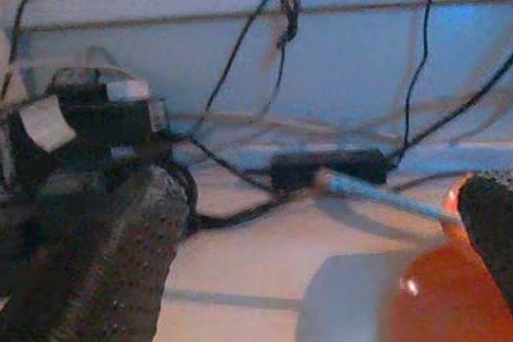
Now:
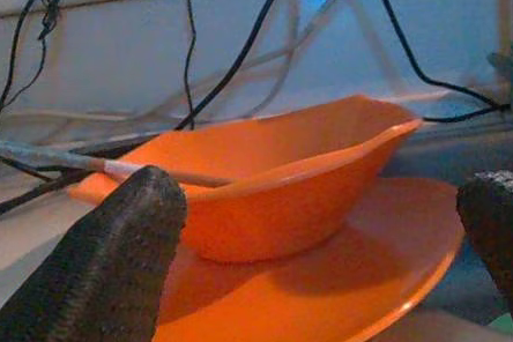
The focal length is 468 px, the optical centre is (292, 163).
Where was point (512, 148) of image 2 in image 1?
out of view
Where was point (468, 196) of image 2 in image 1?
on the gripper
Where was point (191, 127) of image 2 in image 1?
[408, 149]
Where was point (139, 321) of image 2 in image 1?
on the gripper
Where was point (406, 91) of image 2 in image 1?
out of view
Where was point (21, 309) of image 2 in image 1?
on the gripper
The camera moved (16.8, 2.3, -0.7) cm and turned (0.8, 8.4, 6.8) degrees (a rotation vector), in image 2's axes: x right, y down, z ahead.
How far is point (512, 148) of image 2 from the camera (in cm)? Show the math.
In image 1: out of view, so can't triangulate
Depth by eye ≈ 49.6 cm
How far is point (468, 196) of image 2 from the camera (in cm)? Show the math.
In image 1: it moves with the camera, so can't triangulate
Depth by eye ≈ 10.1 cm
